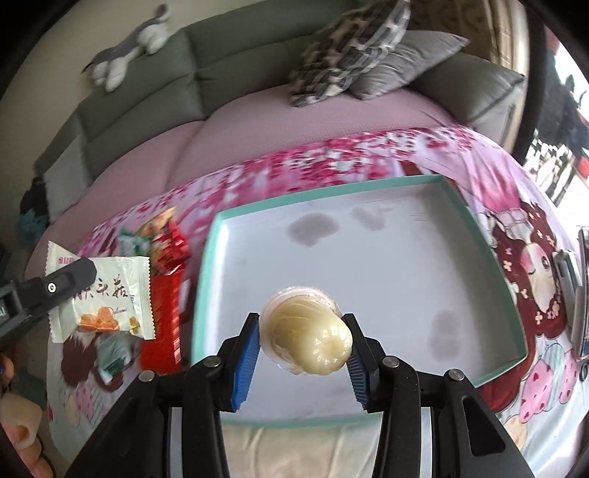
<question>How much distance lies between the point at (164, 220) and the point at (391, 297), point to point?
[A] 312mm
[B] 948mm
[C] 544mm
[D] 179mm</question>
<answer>A</answer>
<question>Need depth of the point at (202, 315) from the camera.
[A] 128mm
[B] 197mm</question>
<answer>B</answer>
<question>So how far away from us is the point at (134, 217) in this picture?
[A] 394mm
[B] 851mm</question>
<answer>A</answer>
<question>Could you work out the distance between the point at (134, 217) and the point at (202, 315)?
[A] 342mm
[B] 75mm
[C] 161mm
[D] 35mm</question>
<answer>A</answer>
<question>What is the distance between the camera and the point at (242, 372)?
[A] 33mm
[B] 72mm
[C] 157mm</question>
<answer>B</answer>
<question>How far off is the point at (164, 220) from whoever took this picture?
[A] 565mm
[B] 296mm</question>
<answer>B</answer>
